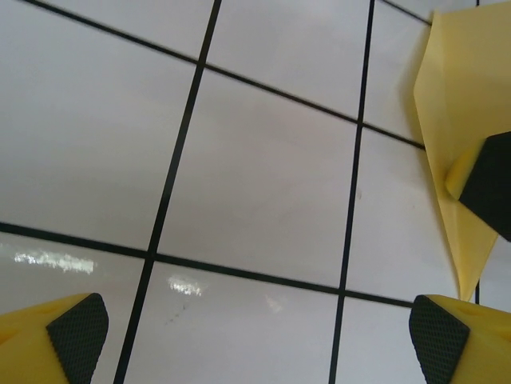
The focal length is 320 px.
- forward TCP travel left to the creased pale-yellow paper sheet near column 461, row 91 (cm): 17
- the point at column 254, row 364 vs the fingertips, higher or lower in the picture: lower
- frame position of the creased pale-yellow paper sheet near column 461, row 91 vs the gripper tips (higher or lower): higher
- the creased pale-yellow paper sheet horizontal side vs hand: right
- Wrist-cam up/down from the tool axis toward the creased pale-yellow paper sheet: up
